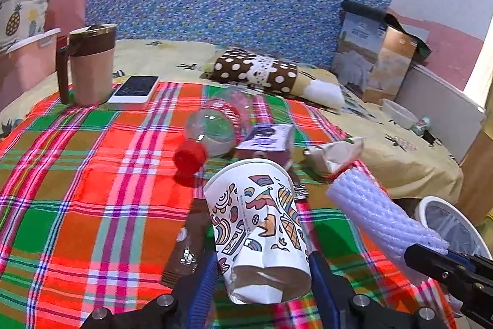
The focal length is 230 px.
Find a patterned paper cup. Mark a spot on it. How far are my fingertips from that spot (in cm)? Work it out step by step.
Where the fingertips would meet: at (264, 256), depth ≈ 13.1 cm
Patterned paper cup: at (258, 229), depth ≈ 10.6 cm
Ahead = object depth - fingertip depth = 10.6 - 13.1 = -2.5 cm
Right of the fingertips ≈ -0.3 cm
Down from the fingertips ≈ -1.9 cm
Distance = sqrt(ahead^2 + right^2 + down^2) = sqrt((-2.5)^2 + (-0.3)^2 + (-1.9)^2) = 3.2 cm
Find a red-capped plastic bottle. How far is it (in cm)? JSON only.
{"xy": [218, 124], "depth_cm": 23.3}
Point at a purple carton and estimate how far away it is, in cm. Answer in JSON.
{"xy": [267, 139], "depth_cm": 24.4}
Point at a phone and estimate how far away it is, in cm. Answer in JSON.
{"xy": [136, 90], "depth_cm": 32.6}
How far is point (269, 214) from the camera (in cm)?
11.1
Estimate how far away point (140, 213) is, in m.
0.179
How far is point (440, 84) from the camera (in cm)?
91.4
